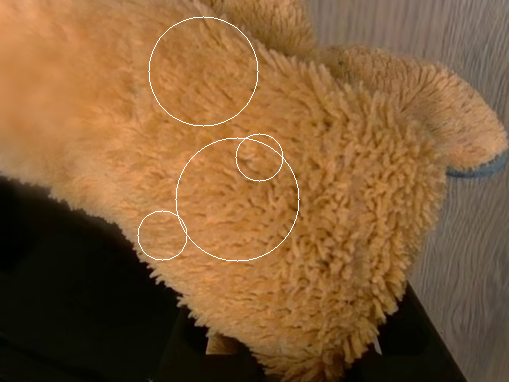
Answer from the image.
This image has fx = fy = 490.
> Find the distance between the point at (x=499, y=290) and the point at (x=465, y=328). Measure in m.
0.076m.
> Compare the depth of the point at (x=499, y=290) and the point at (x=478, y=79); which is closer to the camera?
The point at (x=478, y=79).
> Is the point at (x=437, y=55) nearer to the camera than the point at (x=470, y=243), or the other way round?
The point at (x=437, y=55).
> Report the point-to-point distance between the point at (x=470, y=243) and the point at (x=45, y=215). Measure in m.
0.465m.
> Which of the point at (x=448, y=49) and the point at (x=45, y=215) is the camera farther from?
The point at (x=45, y=215).
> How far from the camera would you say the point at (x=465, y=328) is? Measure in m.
0.605m.
